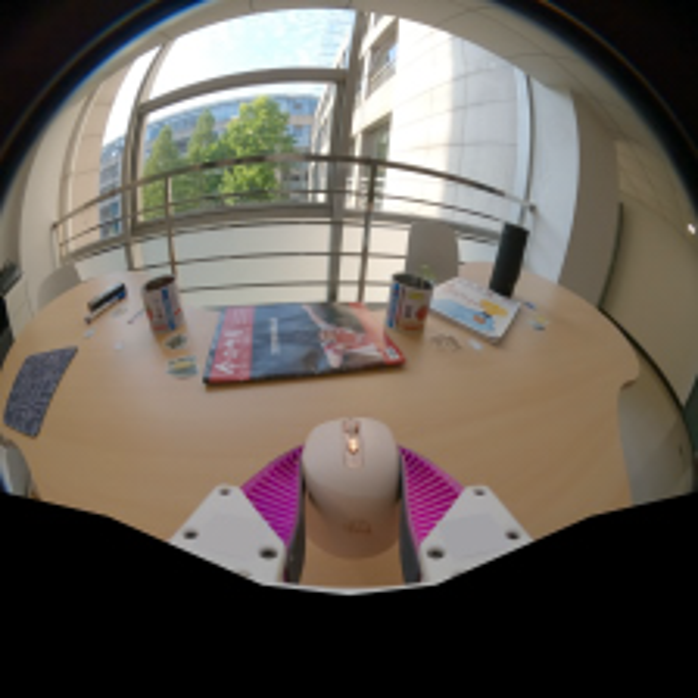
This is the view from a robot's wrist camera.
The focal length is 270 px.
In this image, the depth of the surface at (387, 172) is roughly 1491 millimeters.
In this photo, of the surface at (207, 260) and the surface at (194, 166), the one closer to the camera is the surface at (194, 166).
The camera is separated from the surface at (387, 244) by 1761 millimeters.
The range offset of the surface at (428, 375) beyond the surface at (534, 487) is 155 millimeters.
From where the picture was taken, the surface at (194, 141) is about 1121 millimeters away.
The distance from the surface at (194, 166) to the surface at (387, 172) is 1240 millimeters.
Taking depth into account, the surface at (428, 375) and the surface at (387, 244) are 1581 millimeters apart.
